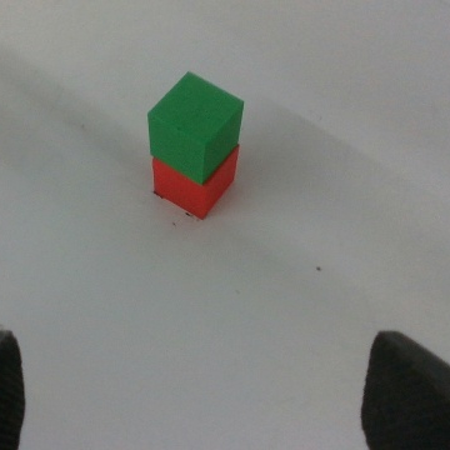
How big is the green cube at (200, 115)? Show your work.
Real size ≈ 6.7 cm
Edges: (170, 165), (218, 87)
Size in the image = √((218 - 170)² + (165 - 87)²) = 92 px
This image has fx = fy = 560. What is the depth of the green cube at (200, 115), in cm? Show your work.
Distance = focal length × real size / size in the image = 560 × 6.7 / 92 = 40.8 cm
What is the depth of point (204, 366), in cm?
41.7
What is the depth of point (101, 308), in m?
0.438
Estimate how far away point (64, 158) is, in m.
0.510
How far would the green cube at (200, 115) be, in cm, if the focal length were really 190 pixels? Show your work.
Distance = focal length × real size / size in the image = 190 × 6.7 / 92 = 13.8 cm
